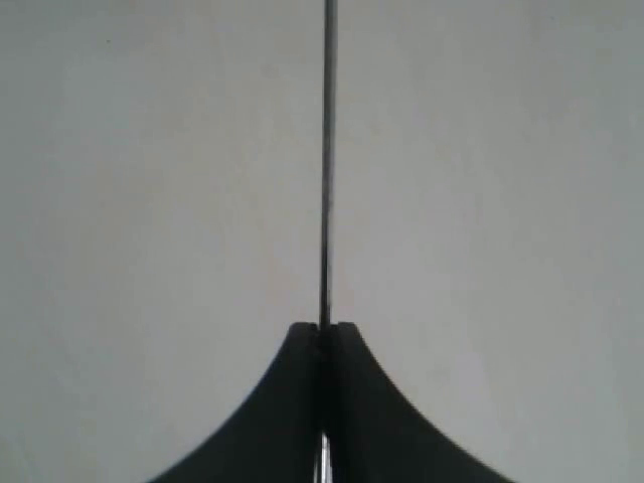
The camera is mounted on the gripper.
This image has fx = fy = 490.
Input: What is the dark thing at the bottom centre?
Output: the gripper's fingers
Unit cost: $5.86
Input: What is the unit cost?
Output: $5.86
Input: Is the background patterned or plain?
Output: mostly plain
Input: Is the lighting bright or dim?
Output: fairly dim
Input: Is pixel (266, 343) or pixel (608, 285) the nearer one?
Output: pixel (266, 343)
